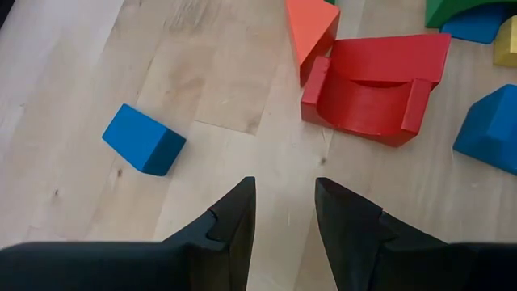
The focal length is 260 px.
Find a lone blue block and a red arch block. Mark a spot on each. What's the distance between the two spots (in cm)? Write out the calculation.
Lone blue block: pixel (143, 140), depth ≈ 15.8 cm
Red arch block: pixel (377, 87), depth ≈ 15.2 cm
Difference in the image plane ≈ 14.3 cm
Depth difference = 15.8 - 15.2 = 0.6 cm
Distance = sqrt(difference in the image plane^2 + depth difference^2) = sqrt(14.3^2 + 0.6^2) = 14.3 cm
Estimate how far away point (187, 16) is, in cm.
19.9
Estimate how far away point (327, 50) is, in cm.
16.8
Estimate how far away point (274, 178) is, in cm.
16.1
